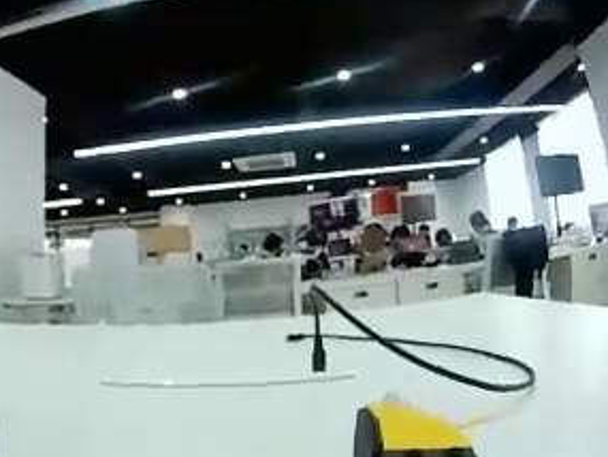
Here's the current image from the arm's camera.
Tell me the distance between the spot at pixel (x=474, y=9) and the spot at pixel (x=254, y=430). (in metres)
About 4.34 m
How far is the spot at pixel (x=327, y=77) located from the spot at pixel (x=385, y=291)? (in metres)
About 3.04 m
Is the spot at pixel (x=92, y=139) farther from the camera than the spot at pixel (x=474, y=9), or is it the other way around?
The spot at pixel (x=92, y=139)
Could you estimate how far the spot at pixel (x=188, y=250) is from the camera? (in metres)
About 3.24 m
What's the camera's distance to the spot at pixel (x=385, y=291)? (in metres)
About 2.46 m
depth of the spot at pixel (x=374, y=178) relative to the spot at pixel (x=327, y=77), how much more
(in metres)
About 1.38 m
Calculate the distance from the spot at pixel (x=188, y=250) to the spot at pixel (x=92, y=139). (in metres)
About 2.98 m
